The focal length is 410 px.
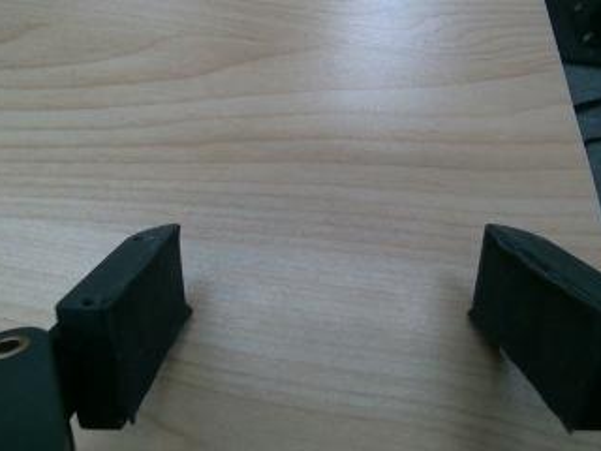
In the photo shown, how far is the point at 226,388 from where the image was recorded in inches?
3.78

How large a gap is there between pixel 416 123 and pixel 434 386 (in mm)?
82

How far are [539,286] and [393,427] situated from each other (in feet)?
0.151

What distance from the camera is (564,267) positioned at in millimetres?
70

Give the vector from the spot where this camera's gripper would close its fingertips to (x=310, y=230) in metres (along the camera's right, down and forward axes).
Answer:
(-0.005, -0.005, 0.004)

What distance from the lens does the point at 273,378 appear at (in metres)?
0.097

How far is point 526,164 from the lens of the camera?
0.420 ft

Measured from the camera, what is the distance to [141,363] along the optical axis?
0.071m

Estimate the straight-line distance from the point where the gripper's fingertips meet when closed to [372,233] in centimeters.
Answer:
1.4

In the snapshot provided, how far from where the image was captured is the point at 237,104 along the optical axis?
0.458 feet

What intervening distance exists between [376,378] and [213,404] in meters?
0.039

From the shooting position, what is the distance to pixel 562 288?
66mm

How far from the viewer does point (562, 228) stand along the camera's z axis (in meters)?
0.117

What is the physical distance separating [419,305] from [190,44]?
0.125 meters

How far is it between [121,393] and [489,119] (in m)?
0.133

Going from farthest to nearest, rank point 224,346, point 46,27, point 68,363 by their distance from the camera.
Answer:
1. point 46,27
2. point 224,346
3. point 68,363

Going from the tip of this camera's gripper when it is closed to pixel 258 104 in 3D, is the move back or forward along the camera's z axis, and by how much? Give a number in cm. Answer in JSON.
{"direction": "forward", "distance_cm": 2.7}

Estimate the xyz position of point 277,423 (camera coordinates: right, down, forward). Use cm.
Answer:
(-0.5, 4.5, 9.3)

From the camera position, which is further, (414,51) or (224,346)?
(414,51)

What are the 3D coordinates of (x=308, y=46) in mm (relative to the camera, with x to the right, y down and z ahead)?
(3, -68, 154)

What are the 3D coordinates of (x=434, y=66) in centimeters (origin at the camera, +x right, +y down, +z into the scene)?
(4.9, -5.8, 14.9)

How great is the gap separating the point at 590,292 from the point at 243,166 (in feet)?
0.309

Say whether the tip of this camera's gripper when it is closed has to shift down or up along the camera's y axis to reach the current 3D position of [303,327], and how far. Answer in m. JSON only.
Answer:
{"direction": "down", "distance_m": 0.019}

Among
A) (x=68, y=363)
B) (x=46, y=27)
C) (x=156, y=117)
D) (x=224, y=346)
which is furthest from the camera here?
(x=46, y=27)

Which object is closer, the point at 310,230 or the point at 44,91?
the point at 310,230

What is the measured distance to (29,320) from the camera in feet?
0.339

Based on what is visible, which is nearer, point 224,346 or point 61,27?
point 224,346
